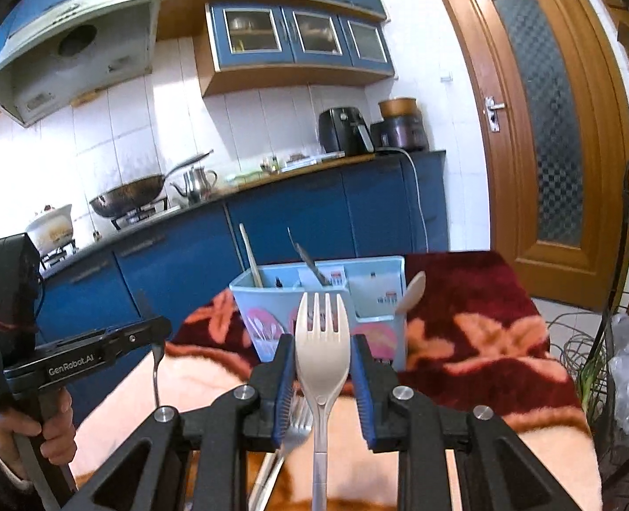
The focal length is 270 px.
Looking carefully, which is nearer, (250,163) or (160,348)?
(160,348)

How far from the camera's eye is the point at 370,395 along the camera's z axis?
7.9cm

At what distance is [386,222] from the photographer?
1.200 meters

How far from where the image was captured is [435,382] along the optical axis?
223mm

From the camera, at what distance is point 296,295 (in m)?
0.257

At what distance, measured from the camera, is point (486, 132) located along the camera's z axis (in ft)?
3.412

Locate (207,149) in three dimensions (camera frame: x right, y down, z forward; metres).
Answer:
(-0.527, -0.527, 1.184)

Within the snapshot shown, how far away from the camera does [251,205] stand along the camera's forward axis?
84.6cm

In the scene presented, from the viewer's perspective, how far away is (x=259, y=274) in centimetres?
34.0

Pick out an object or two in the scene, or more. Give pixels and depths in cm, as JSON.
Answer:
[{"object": "blue box", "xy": [320, 307], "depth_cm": 14.5}, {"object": "white fork", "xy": [322, 351], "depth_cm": 12.1}]

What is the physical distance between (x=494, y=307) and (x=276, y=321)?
28.4 cm

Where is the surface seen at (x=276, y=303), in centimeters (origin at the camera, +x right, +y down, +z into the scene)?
(-3.9, 4.9, 27.1)

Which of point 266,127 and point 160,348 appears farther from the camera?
point 266,127

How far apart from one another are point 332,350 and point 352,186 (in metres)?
1.002

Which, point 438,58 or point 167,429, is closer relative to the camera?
point 167,429

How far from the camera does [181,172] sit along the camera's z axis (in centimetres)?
111.2

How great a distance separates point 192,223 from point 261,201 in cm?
23.8

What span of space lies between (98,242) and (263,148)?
0.968 meters
